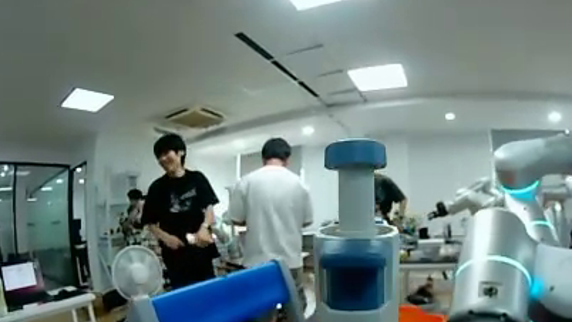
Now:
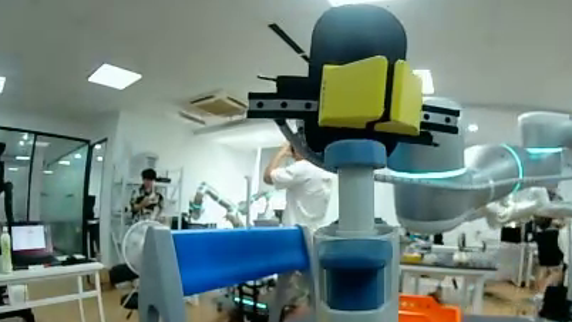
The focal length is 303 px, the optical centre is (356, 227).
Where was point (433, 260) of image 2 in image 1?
[419, 256]
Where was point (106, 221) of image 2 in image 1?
[93, 245]
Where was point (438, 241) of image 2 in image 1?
[424, 235]
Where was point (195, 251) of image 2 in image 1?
[177, 312]
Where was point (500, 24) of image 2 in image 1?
[469, 14]
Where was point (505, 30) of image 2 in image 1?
[475, 19]
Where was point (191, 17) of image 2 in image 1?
[157, 34]
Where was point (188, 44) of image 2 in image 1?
[157, 61]
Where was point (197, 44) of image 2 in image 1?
[166, 60]
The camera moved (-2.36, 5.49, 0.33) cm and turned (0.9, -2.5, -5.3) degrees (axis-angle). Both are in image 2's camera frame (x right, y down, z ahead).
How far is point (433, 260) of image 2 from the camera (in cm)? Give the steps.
Match in image 1: (419, 256)
Lens distortion: small
Corrected for the turn = (419, 256) rotated by (-0.9, 2.5, 5.3) degrees = (430, 267)
Shift in y = 267 − 260 = 7 px, too small to triangulate
Depth ≈ 200.7 cm
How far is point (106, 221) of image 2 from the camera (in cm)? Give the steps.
Match in image 1: (93, 245)
Lens distortion: too large to triangulate
Depth ≈ 344.5 cm
